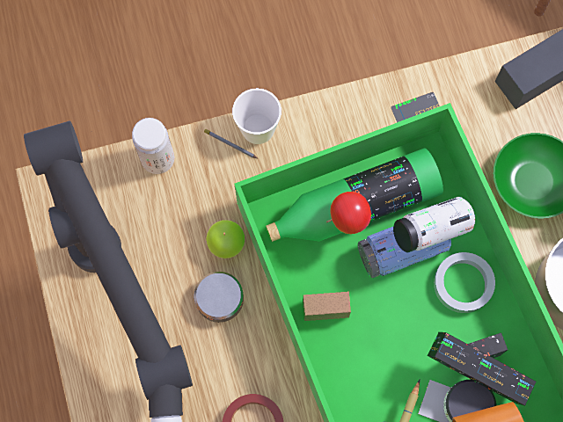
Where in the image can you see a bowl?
(531, 175)

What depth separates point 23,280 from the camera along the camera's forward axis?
2.808 meters

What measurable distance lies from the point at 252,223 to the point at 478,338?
44.3cm

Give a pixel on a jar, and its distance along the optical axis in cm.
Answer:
(434,225), 178.6 cm

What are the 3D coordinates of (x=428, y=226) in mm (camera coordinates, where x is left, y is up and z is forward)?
(-242, -25, 1782)

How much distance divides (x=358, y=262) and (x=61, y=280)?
0.526 metres

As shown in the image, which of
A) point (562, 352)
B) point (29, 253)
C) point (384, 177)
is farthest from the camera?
point (29, 253)

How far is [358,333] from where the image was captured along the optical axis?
188.5 cm

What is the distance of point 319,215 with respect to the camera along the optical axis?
1.854 m

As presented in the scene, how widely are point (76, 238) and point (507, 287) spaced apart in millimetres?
750

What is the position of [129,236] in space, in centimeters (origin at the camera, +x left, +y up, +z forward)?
(27.1, -4.6, 193.7)

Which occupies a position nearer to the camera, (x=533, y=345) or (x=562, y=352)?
(x=562, y=352)

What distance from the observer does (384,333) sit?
6.184 ft

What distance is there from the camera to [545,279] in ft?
5.960

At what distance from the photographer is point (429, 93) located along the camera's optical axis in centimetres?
200.9

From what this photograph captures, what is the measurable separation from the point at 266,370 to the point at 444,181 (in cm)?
46.8

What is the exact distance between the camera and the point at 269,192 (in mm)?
1940

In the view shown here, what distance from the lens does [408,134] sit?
6.341 ft
